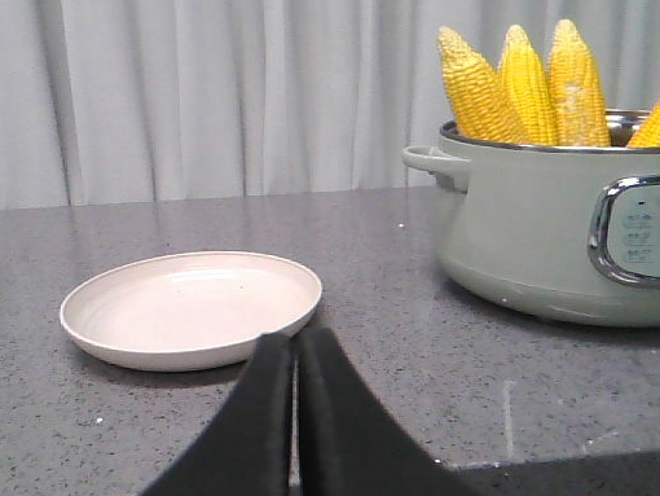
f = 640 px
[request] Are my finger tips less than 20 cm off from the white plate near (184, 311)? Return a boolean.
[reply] false
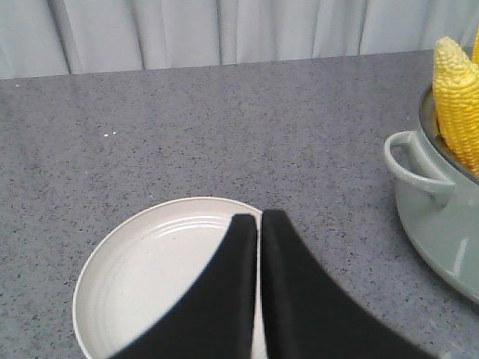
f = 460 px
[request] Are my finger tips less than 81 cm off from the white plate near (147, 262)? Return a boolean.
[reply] true
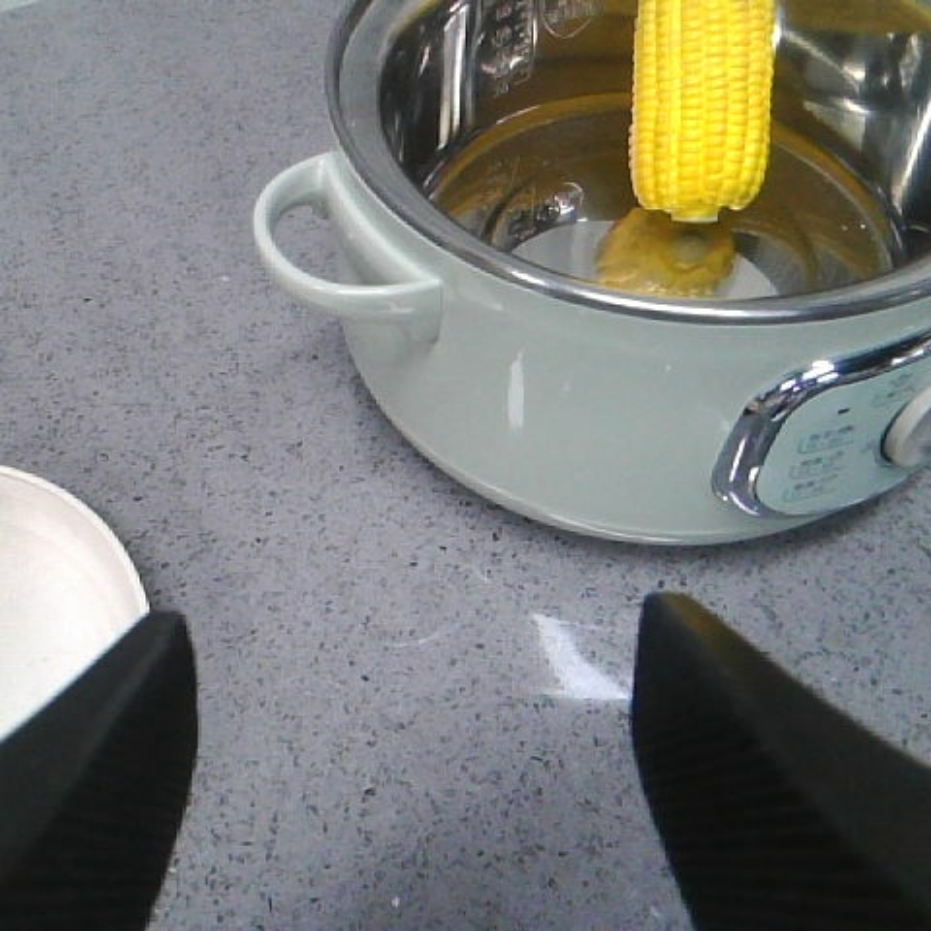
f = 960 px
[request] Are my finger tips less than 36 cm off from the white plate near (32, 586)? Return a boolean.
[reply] true
